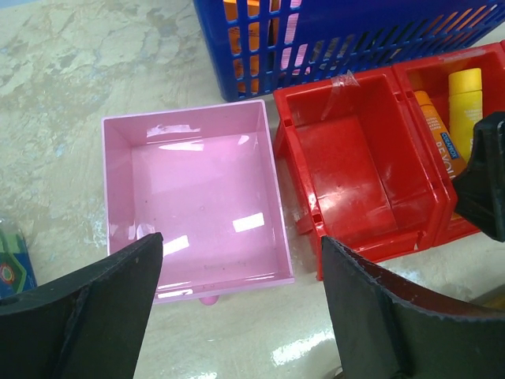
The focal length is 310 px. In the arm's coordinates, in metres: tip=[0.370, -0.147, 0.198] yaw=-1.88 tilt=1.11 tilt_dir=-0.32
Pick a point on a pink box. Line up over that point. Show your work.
Pink box: pixel (189, 181)
Where the gripper would land: (243, 261)
Offset right in the picture: about -0.060 m
Offset up in the picture: about 0.085 m
Picture right, in the arm's axes = (cos(yaw), sin(yaw)) = (cos(-1.88), sin(-1.88)) = (-0.304, -0.953)
Picture up, in the arm's axes = (-sin(yaw), cos(yaw)) = (0.953, -0.304)
Move = offset right * picture right + offset up * picture up = -0.060 * (-0.304, -0.953) + 0.085 * (0.953, -0.304) = (0.099, 0.031) m
Goal = tip + move = (0.370, -0.147) + (0.099, 0.031) = (0.469, -0.116) m
Distance to move = sqrt(0.099^2 + 0.031^2) = 0.104 m
Lined up already (within 0.02 m)? 0.104 >= 0.02, so no
